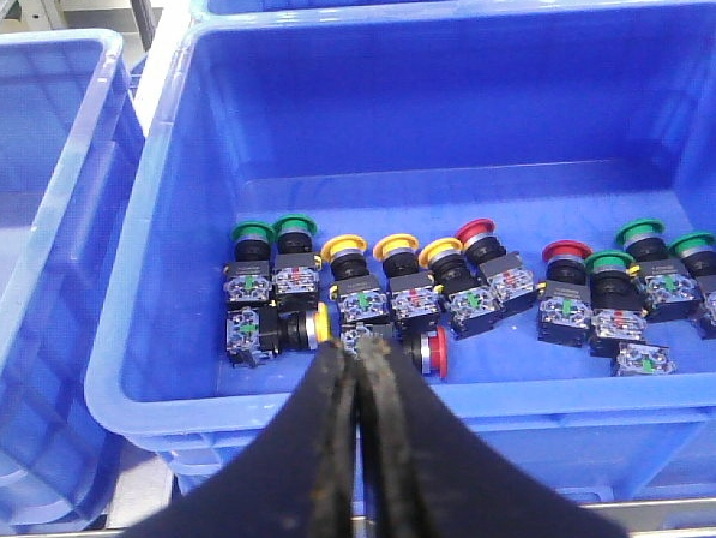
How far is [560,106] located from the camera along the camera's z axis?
50.9 cm

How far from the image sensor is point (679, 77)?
0.488 meters

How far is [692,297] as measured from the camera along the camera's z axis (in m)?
0.433

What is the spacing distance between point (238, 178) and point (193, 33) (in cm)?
14.1

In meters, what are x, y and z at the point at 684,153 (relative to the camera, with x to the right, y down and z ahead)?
(0.285, -0.101, 0.517)

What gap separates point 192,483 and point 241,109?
30.1cm

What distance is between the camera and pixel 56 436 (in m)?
0.334

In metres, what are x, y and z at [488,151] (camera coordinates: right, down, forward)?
(0.122, -0.109, 0.547)

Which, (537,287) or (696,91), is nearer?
(537,287)

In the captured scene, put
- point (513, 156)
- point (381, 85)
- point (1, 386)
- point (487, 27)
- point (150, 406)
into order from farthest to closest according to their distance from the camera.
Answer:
point (513, 156) > point (381, 85) > point (487, 27) > point (1, 386) > point (150, 406)

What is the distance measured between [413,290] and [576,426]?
0.624ft

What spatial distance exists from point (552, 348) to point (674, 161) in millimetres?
225

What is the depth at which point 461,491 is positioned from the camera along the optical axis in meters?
0.068

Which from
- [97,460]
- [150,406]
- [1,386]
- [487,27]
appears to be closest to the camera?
[150,406]

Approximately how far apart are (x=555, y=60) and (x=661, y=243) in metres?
0.167

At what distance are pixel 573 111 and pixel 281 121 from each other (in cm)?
25.7

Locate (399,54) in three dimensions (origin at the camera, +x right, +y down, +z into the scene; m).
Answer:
(0.033, -0.170, 0.461)

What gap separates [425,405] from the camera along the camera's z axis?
9.3cm

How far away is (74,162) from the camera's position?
35.6 centimetres

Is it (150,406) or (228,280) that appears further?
(228,280)

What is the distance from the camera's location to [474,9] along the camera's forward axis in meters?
0.443

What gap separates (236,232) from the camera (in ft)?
1.589

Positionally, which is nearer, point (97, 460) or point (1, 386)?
point (1, 386)
